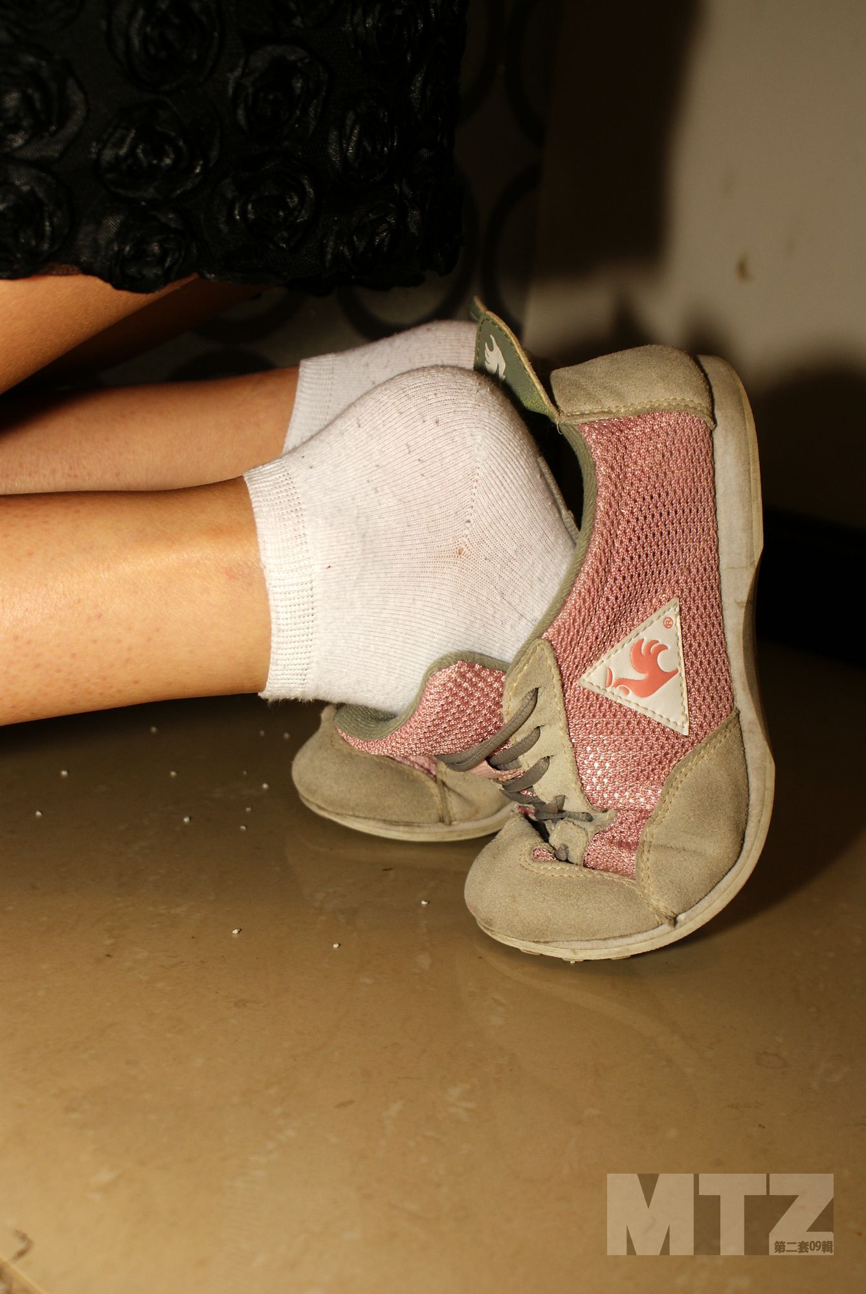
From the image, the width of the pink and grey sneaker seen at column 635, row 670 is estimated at 8.9 centimetres.
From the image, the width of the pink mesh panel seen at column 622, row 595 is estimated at 5.8 centimetres.
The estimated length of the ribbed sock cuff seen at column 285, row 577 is 8.2 centimetres.
